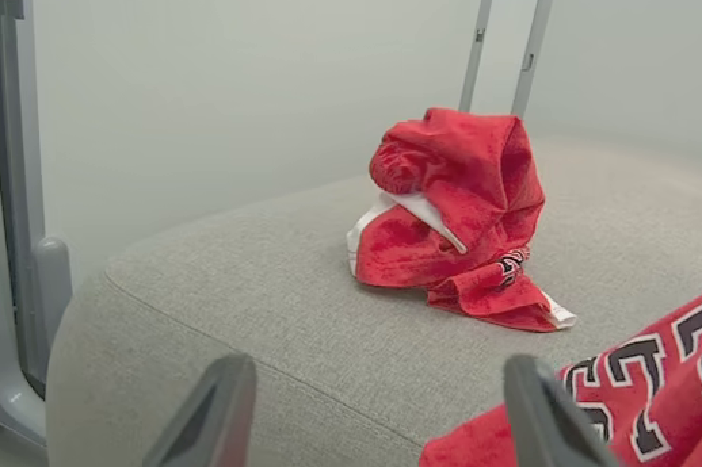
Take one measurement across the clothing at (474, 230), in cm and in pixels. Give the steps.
True size ~ 13.0 cm
Endpoints: (452, 310), (506, 116)
Size in pixels = sqrt((506 - 452)**2 + (310 - 116)**2) = 201 px
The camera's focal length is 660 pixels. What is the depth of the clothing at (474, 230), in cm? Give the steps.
Depth = focal length * true size / size in pixels = 660 * 13.0 / 201 = 42.7 cm
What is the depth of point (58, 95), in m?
0.666
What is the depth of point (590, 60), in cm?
136.4
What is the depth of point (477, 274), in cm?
42.5
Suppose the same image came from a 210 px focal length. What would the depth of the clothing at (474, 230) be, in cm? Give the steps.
Depth = focal length * true size / size in pixels = 210 * 13.0 / 201 = 13.6 cm
